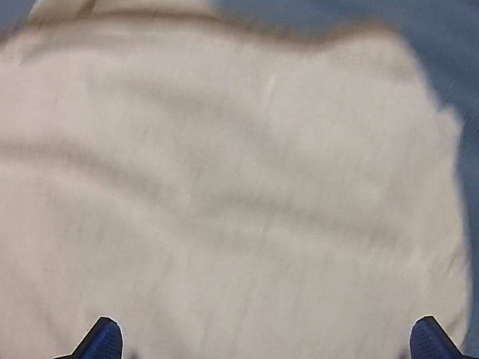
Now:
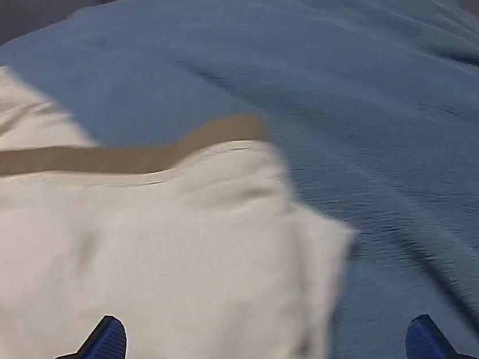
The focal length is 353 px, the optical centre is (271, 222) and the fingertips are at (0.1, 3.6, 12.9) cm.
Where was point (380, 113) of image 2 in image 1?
[474, 55]
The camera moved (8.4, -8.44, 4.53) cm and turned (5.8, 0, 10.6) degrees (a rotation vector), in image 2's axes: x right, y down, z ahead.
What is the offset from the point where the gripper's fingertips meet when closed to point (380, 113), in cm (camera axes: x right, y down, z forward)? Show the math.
In image 1: (474, 55)
Lens distortion: too large to triangulate
Depth by eye ~ 24.0 cm
Right of the camera ~ 8.0 cm
Down from the camera ~ -8.0 cm
Offset = (right, down, depth) - fingertips = (8.0, -8.0, 24.0) - (0.1, 3.6, 12.9) = (7.9, -11.6, 11.1) cm
Between the fingers? no
